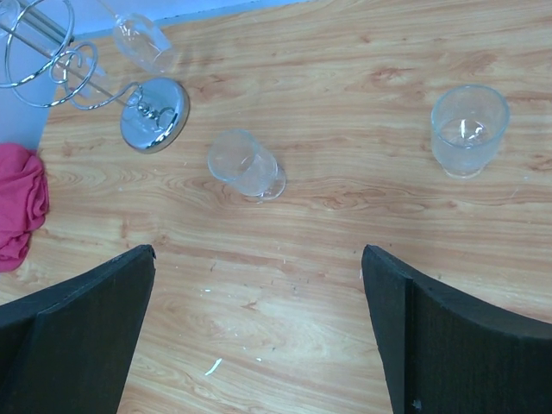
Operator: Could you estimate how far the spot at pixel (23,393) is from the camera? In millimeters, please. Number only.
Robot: 71
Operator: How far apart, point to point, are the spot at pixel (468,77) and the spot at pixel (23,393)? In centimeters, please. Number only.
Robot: 54.3
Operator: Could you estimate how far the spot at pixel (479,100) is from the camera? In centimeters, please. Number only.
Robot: 36.5
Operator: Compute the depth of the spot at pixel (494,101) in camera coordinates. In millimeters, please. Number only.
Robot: 353
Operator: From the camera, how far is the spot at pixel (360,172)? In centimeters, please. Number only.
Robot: 50.3
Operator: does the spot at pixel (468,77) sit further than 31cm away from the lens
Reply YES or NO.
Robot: YES
